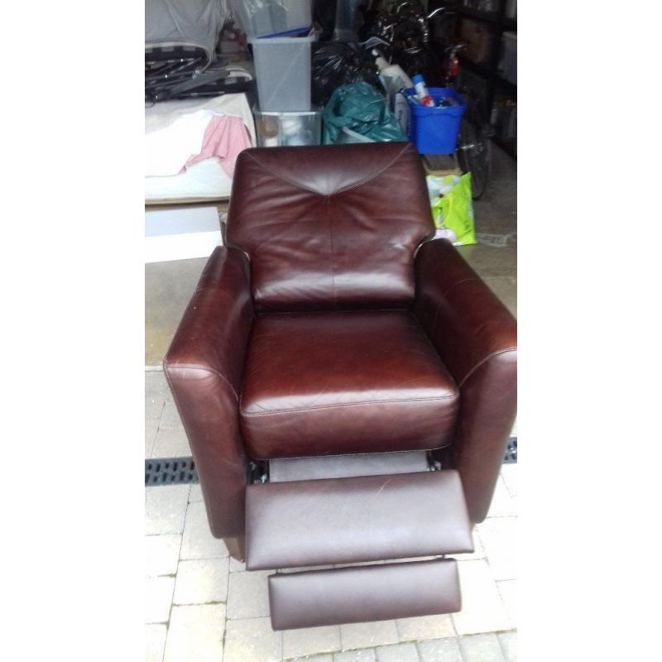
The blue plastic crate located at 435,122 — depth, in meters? about 3.809 m
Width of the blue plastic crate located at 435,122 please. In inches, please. about 12.8 in
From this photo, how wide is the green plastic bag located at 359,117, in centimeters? about 37.6 cm
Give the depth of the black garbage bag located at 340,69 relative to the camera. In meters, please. about 4.187 m
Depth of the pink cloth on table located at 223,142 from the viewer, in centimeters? about 373.8 cm
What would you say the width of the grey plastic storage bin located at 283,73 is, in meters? about 0.360 m
